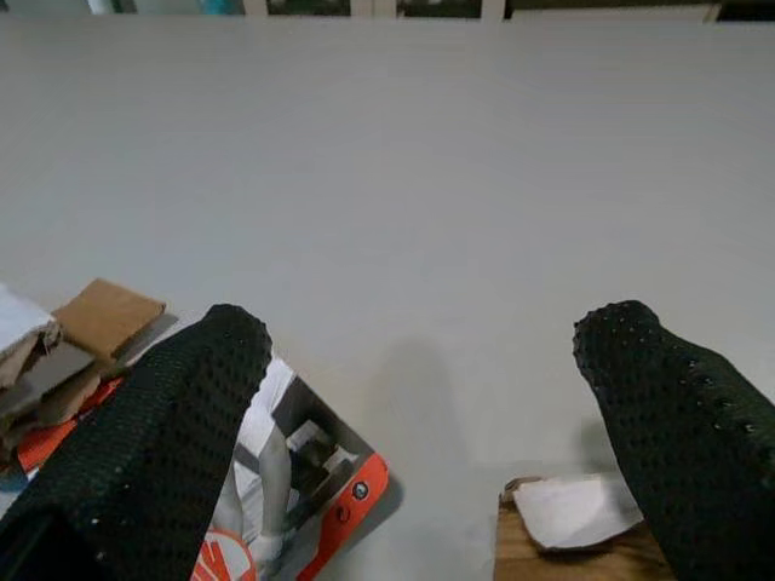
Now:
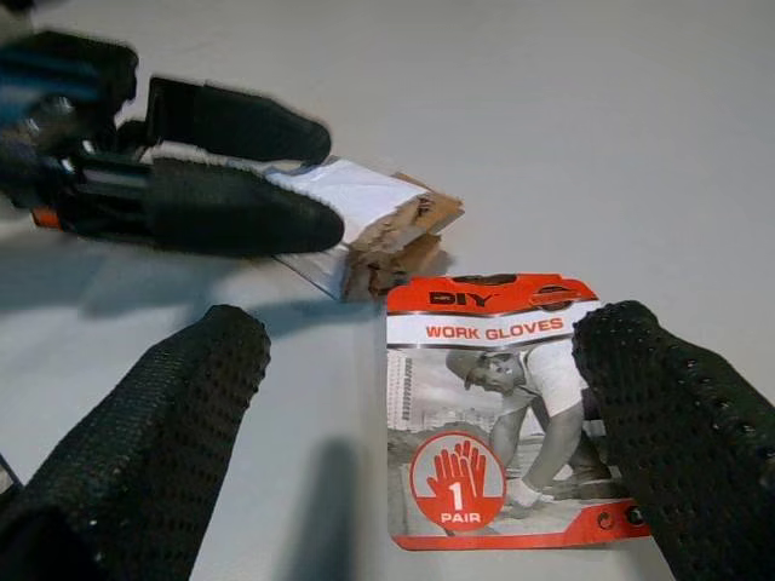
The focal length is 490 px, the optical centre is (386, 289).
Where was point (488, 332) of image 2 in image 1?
hidden
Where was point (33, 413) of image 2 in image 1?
out of view
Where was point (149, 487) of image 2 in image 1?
on the gripper
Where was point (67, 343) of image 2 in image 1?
out of view
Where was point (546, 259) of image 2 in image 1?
[280, 319]
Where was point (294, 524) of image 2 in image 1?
out of view
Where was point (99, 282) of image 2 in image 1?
out of view
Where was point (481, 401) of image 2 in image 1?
hidden
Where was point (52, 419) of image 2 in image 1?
out of view
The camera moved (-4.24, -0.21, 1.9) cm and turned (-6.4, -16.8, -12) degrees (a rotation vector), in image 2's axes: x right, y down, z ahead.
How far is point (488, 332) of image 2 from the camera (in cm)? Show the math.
In image 1: hidden, so can't triangulate
Depth by eye ≈ 14.1 cm
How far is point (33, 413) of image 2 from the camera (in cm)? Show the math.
In image 1: out of view, so can't triangulate
Depth by eye ≈ 15.0 cm
